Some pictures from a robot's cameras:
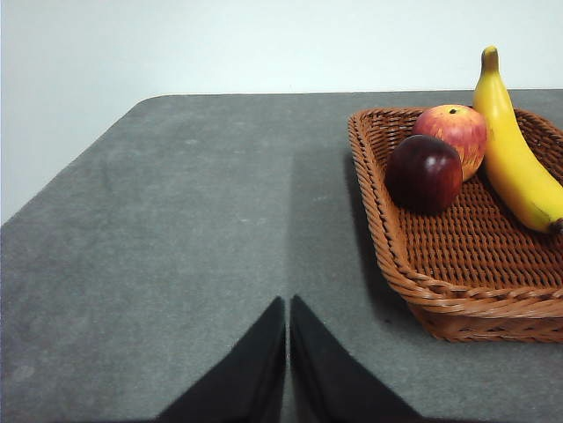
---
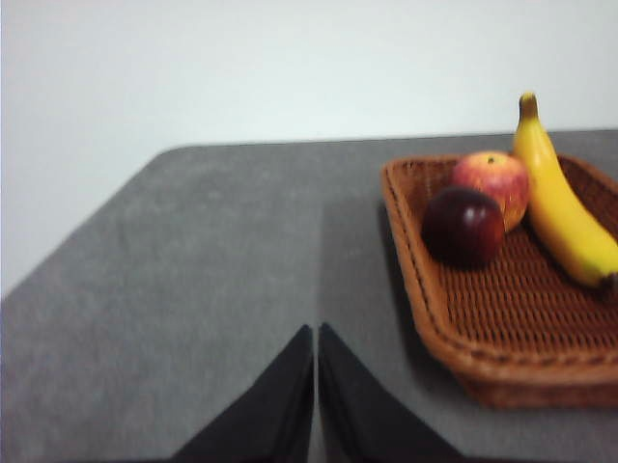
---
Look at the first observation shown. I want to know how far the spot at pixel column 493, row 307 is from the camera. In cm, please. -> Roughly 19.6 centimeters
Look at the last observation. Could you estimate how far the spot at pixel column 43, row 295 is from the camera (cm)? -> Roughly 36.9 centimeters
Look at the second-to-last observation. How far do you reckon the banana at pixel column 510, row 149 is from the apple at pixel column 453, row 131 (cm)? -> Roughly 5.6 centimeters
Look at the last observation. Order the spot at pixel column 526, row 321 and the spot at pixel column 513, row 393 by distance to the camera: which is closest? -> The spot at pixel column 513, row 393
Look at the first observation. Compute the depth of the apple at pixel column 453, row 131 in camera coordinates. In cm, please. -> Roughly 35.1 centimeters
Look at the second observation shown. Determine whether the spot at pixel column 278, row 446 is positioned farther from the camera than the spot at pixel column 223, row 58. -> No
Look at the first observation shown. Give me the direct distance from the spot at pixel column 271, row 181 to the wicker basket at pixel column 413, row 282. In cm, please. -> Roughly 24.5 centimeters
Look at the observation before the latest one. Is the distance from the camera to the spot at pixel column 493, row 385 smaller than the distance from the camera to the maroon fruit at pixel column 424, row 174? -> Yes
